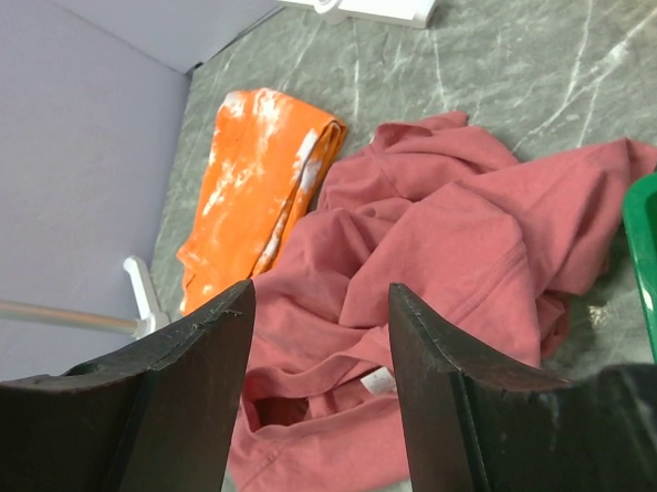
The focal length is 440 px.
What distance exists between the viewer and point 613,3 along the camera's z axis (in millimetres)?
332

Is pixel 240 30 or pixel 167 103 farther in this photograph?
pixel 167 103

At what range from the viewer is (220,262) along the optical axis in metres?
0.581

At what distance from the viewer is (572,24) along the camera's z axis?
0.351m

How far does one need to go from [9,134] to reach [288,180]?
1.703ft

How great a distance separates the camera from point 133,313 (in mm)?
819

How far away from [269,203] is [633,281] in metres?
0.373

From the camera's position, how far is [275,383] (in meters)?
0.423

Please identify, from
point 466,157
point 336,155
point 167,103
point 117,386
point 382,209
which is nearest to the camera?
point 117,386

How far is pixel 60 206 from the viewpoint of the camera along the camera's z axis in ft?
2.448

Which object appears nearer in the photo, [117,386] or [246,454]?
[117,386]

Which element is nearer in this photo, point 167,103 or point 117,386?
point 117,386

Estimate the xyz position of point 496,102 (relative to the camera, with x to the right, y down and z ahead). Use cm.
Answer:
(15.0, -12.9, 38.4)

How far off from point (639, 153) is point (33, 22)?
2.973 ft

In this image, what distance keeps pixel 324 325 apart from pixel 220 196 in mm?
322

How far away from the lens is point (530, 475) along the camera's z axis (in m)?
0.049

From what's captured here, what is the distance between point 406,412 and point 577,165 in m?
0.252

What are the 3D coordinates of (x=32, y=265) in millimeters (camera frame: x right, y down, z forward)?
(-482, 32, 710)

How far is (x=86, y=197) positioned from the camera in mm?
778

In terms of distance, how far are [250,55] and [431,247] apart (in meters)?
0.554

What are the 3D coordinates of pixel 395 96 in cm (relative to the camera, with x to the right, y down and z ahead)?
(7.3, -16.4, 47.2)

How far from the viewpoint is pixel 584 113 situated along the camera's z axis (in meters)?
0.327

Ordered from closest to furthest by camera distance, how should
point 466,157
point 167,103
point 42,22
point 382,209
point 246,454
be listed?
point 466,157 < point 382,209 < point 246,454 < point 42,22 < point 167,103
